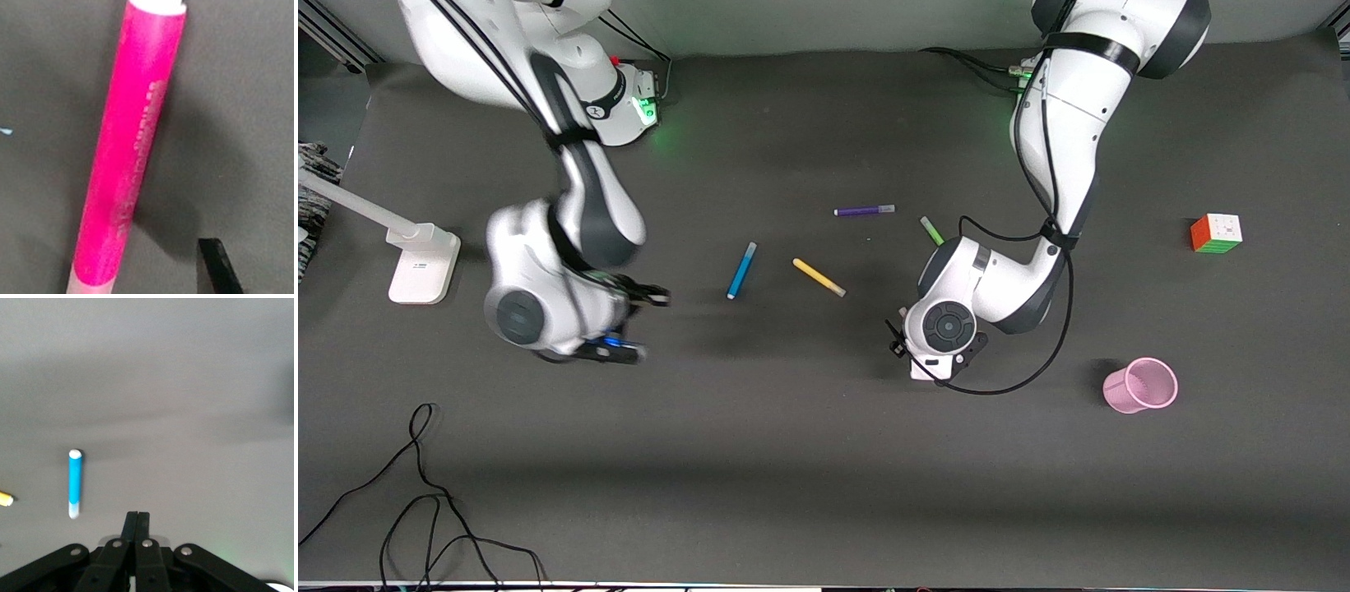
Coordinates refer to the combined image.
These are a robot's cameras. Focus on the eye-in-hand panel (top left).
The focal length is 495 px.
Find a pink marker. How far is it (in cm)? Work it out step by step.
Location: (127, 155)
Edges: (93, 164), (143, 177)
Size in the image = √((143 − 93)² + (177 − 164)²) = 52 px
Physical size ≈ 1.5 cm
Distance from the camera = focal length × physical size ÷ size in the image = 495 × 1.5 ÷ 52 = 14.3 cm
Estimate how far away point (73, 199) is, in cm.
16.5
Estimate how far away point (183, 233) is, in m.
0.161
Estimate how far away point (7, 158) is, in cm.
16.4
